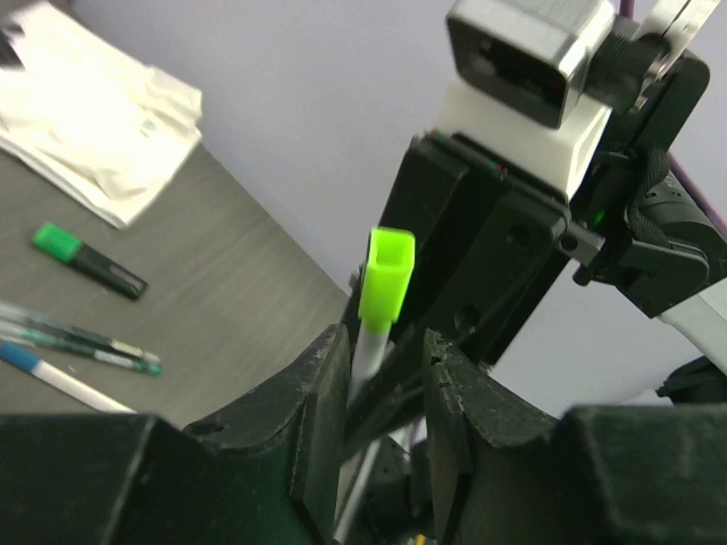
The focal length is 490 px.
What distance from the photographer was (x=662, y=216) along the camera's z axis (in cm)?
24.1

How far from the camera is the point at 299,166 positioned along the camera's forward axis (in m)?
0.726

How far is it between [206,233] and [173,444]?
62.1 cm

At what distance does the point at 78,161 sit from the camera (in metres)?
0.524

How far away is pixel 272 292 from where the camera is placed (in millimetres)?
652

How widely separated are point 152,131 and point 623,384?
76.0 centimetres

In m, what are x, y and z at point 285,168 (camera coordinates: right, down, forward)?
(-0.113, -0.153, 0.733)

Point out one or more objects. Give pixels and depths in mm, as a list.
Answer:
- blue-ended pen (58, 379): 408 mm
- white cloth (58, 103): 541 mm
- black highlighter (92, 261): 480 mm
- cap (387, 278): 128 mm

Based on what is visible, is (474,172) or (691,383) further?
(691,383)

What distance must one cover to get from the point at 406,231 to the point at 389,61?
1.708 ft

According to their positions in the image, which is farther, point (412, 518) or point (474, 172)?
point (412, 518)

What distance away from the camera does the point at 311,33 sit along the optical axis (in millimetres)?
643

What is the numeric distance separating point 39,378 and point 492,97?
0.414 meters

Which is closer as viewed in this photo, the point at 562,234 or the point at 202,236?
the point at 562,234

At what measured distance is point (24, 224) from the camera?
47.1cm

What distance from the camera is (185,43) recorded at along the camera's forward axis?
702 millimetres

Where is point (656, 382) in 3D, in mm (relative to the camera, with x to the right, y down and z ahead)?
(446, 167, 717)

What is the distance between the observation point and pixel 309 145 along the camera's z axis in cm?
70.9
